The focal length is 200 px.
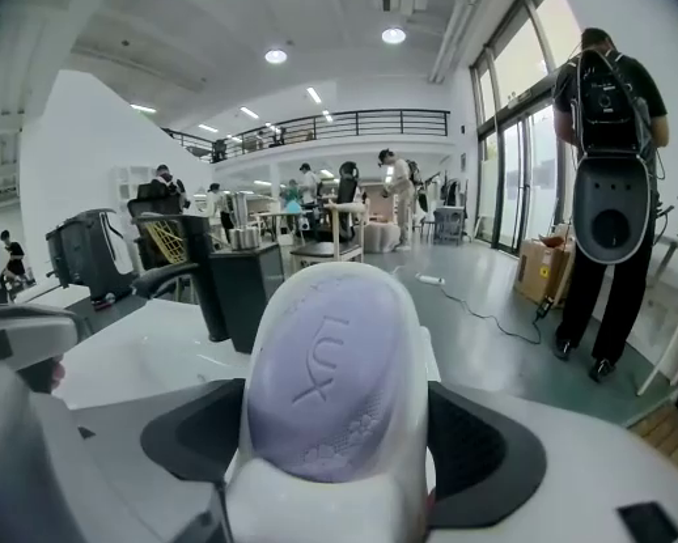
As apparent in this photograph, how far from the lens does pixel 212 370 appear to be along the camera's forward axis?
0.210 meters

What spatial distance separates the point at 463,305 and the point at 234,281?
154.9 cm

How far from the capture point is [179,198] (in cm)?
165.2

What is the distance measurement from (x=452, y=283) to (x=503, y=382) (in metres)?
1.197

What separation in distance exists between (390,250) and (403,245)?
355 millimetres

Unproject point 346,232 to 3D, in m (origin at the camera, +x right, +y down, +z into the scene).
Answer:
(0.073, -0.403, 1.999)

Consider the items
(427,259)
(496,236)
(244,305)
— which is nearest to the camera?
(244,305)

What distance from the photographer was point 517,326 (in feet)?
3.276

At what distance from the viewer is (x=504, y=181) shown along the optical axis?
114.34 inches

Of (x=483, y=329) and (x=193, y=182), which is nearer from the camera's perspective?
(x=483, y=329)

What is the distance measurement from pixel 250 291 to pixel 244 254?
3.8 cm

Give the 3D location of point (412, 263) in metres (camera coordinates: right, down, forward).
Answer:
(0.912, -0.103, 2.348)

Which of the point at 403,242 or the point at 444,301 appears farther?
the point at 403,242

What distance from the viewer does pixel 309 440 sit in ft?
0.201

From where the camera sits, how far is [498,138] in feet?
9.242

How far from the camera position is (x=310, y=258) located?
3.743 feet

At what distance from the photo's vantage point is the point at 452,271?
2039 mm
